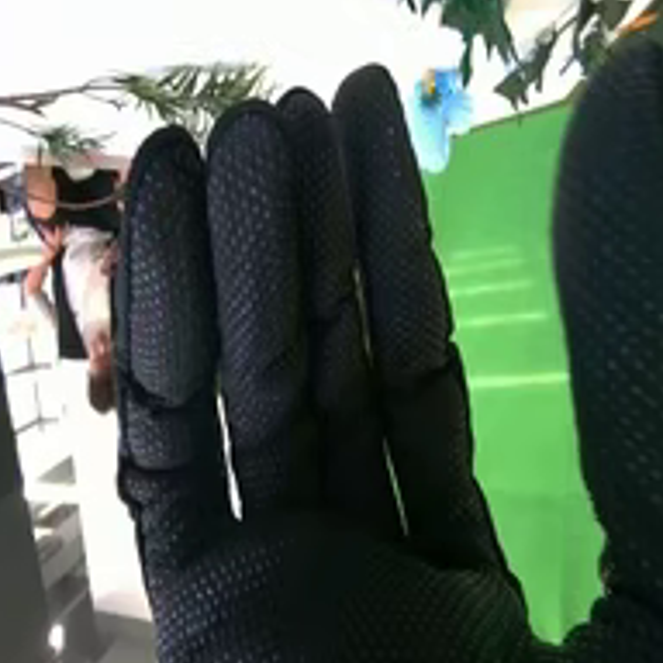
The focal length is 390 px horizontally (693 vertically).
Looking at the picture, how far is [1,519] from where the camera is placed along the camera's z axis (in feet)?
2.390

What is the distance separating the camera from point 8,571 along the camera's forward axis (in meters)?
0.733

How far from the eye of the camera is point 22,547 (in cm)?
75.7

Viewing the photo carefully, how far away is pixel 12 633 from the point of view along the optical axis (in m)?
0.733
